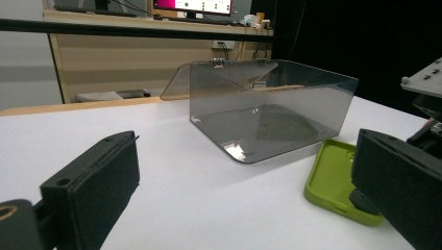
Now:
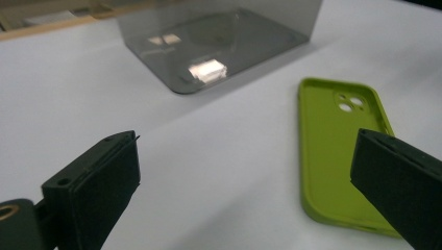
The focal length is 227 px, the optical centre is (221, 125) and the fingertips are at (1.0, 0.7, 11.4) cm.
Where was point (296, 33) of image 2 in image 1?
[327, 128]
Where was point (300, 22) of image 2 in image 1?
[331, 120]
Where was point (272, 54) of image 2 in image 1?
[310, 142]
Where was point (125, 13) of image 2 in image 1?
[199, 97]
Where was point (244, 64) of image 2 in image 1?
[291, 145]
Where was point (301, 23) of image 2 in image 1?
[332, 121]
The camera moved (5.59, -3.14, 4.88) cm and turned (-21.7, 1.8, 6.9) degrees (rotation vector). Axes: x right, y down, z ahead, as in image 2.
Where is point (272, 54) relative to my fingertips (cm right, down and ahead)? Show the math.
Match in image 1: (310, 142)
Lens distortion: small
With the camera's turn undone = (310, 142) rotated by (21.7, -1.8, -6.9) degrees = (302, 43)
Disparity in x = 302 - 272 = 30 px
Pixels from centre = 302 - 221 = 81 px
Depth = (focal length × move right - pixels from centre × move ahead) / disparity = (227 × 5.59 - 81 × 4.88) / 30 = (1268.93 - 395.28) / 30 = 873.65 / 30 = 29.1 cm
Right of the camera = (x - centre x) × depth / focal length = (272 - 221) × 29.1 / 227 = 6.5 cm
Down from the camera = (y - centre y) × depth / focal length = (54 - 125) × 29.1 / 227 = -9.1 cm
Offset = (right, down, depth) - fingertips = (6.5, -9.1, 29.1) - (1.0, 0.7, 11.4) = (5.5, -9.8, 17.7) cm
Would closing now pinch that exact spot? no
